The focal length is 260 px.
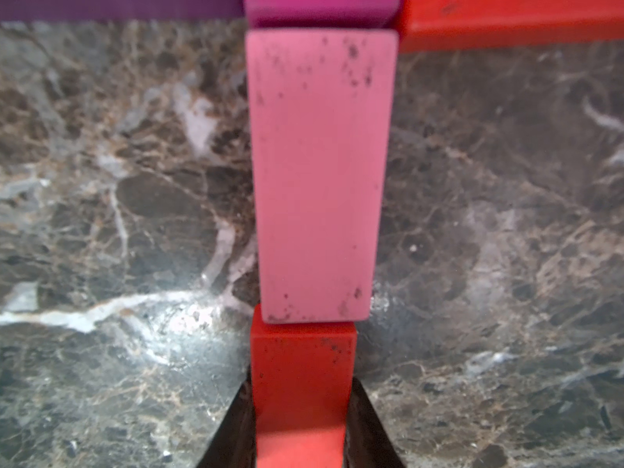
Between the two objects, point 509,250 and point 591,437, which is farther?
point 591,437

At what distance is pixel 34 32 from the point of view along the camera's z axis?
0.184ft

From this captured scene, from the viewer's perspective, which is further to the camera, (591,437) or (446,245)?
(591,437)

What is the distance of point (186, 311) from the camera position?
82 mm

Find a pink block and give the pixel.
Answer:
(317,174)

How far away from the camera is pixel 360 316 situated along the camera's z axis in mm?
70

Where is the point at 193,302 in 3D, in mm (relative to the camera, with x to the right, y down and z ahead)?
(-38, 20, 81)

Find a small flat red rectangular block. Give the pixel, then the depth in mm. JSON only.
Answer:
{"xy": [300, 377], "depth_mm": 75}

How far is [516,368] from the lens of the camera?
10.3 cm

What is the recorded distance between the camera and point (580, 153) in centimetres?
7.8

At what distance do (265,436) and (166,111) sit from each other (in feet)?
0.304

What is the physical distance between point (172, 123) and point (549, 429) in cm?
18.0

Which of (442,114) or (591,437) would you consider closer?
(442,114)

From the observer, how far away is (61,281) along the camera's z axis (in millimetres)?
75

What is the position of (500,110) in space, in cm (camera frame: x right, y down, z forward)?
(4.9, -3.0, 7.2)

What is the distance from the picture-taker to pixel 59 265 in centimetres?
7.3

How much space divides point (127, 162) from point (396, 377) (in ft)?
0.359

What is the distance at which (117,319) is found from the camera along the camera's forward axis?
0.081 meters

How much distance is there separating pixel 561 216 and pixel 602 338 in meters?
0.055
